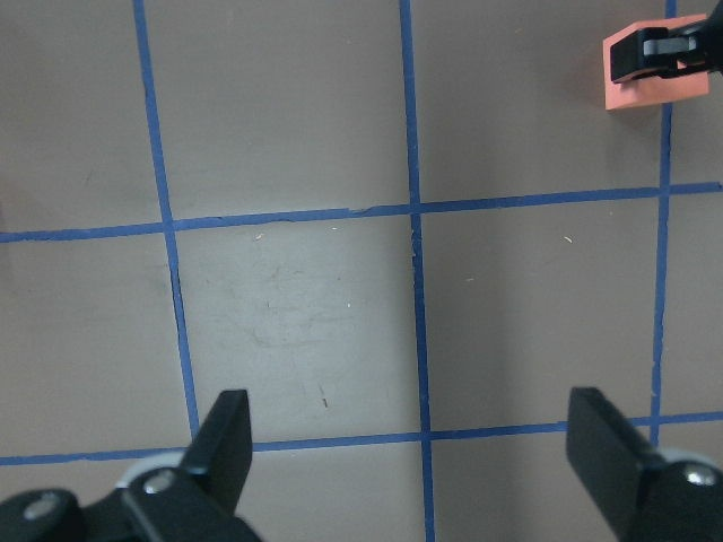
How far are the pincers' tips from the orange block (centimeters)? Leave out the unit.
39.4
